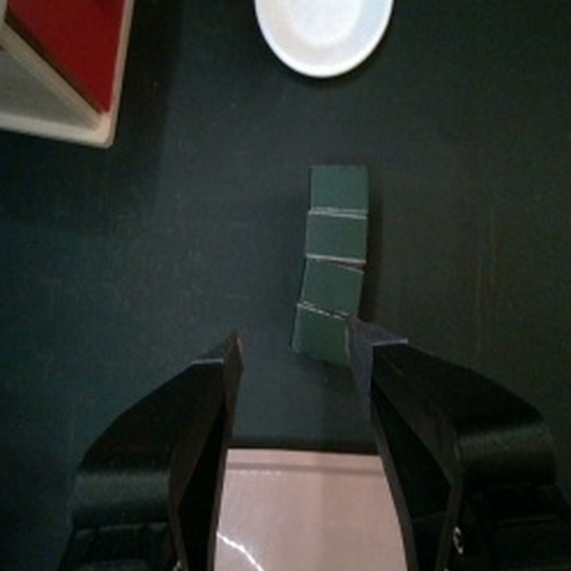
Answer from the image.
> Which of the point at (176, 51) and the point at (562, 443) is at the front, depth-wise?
The point at (562, 443)
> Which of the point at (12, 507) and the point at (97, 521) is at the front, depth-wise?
The point at (97, 521)
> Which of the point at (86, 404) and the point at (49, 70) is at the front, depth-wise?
The point at (49, 70)
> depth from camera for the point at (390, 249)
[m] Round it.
About 0.26 meters
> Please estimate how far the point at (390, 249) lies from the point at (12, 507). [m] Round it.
About 0.32 meters
